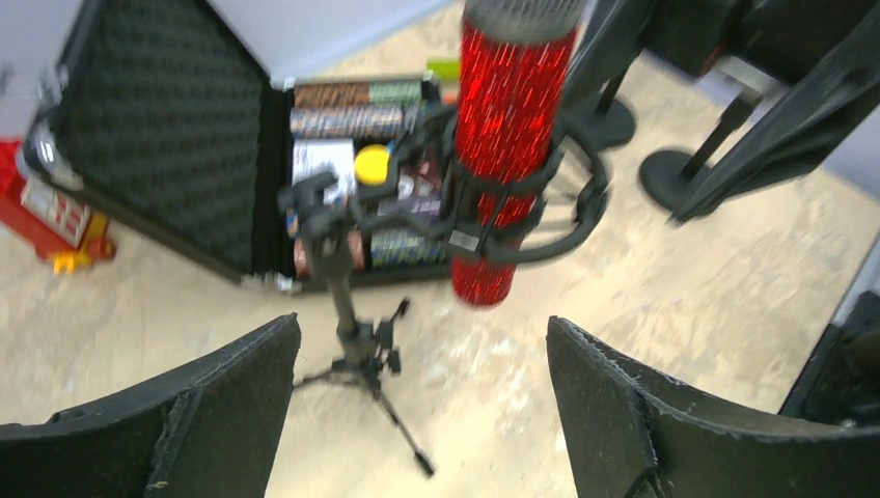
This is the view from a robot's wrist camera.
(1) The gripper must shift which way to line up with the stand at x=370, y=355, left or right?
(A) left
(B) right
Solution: (A) left
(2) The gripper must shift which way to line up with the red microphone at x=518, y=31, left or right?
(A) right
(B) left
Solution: (A) right
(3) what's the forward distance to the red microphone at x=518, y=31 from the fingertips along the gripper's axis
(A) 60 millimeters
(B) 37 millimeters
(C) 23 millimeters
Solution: (A) 60 millimeters
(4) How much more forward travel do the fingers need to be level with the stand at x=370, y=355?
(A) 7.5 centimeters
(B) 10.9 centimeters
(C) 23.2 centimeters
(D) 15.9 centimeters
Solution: (A) 7.5 centimeters
